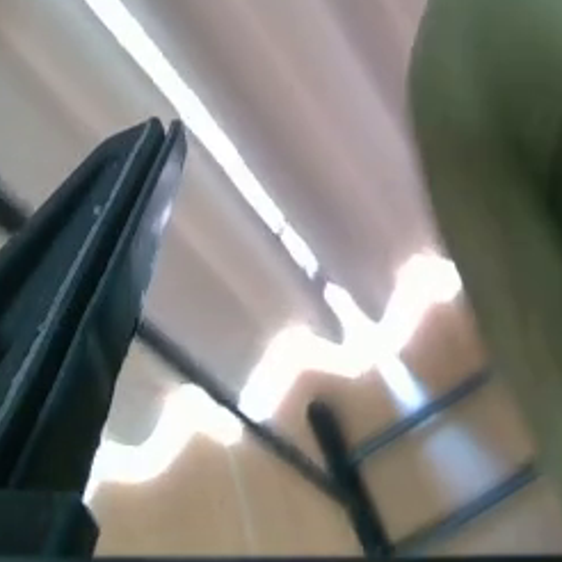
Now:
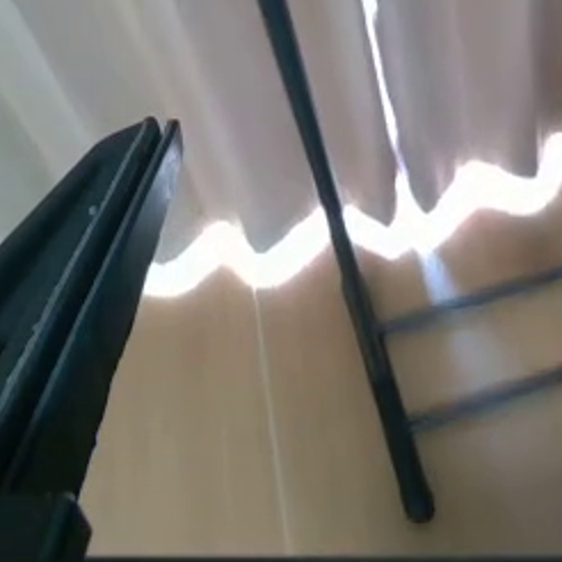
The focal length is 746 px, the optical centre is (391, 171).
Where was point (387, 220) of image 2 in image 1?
[338, 340]
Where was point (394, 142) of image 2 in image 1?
[314, 270]
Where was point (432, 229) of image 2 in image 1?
[389, 337]
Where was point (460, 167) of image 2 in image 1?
[399, 269]
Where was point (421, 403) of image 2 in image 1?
[406, 527]
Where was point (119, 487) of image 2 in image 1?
out of view
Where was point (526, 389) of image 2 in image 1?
[509, 485]
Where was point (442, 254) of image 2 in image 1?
[405, 360]
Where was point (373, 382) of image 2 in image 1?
[352, 520]
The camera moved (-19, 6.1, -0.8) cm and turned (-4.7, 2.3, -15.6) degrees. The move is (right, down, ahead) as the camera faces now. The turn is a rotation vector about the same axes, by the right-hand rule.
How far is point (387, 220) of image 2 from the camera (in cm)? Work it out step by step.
Same point in image 1: (338, 340)
Lens distortion: small
Without the rotation = (338, 340) rotated by (4.7, -2.3, 15.6) degrees = (274, 254)
Disparity in x = 274 - 387 = -113 px
Pixels from centre = 274 - 391 = -117 px
Depth = (focal length * move right - pixels from centre * move ahead) / disparity = (746 * (-19) - (-117) * (-0.8)) / (-113) = (-14174 - 93.6) / (-113) = -14267.6 / (-113) = 126.3 cm
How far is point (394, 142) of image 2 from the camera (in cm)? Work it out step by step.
Same point in image 1: (314, 270)
Lens distortion: small
Without the rotation = (314, 270) rotated by (4.7, -2.3, 15.6) degrees = (269, 181)
Disparity in x = 269 - 394 = -125 px
Pixels from centre = 269 - 391 = -122 px
Depth = (focal length * move right - pixels from centre * move ahead) / disparity = (746 * (-19) - (-122) * (-0.8)) / (-125) = (-14174 - 97.6) / (-125) = -14271.6 / (-125) = 114.2 cm
